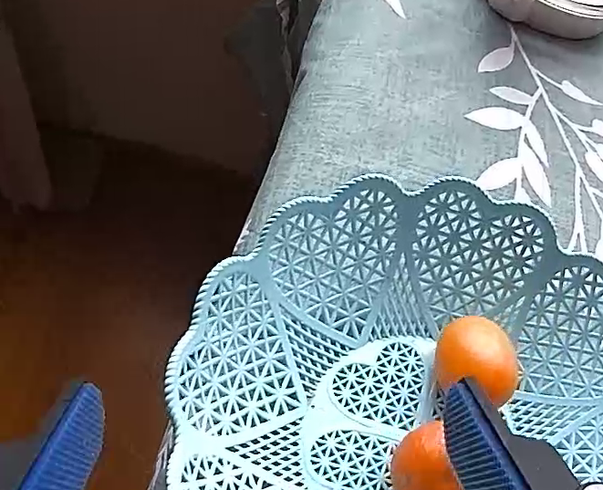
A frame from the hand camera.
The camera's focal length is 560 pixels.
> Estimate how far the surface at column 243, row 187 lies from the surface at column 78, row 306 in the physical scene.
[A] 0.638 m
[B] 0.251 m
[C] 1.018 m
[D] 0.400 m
D
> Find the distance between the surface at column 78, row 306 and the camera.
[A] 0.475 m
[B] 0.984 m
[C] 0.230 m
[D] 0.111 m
B
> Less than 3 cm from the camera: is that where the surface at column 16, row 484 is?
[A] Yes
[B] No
B
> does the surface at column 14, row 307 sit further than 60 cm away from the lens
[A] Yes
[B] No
A
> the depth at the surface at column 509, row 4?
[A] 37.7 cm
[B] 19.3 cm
A
